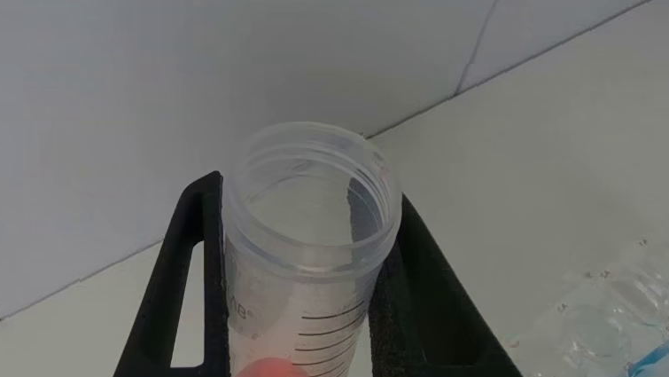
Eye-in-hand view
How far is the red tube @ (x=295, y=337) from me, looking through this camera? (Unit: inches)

The depth of the red tube @ (x=295, y=337) is 4 in.

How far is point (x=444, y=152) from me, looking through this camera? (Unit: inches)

The depth of point (x=444, y=152) is 18 in.

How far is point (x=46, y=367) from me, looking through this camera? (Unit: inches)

The depth of point (x=46, y=367) is 12 in.

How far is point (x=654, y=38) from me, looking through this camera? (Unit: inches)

The depth of point (x=654, y=38) is 24 in.

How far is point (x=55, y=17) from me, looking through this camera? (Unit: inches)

The depth of point (x=55, y=17) is 8 in.

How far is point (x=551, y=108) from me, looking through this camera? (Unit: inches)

The depth of point (x=551, y=108) is 20 in.

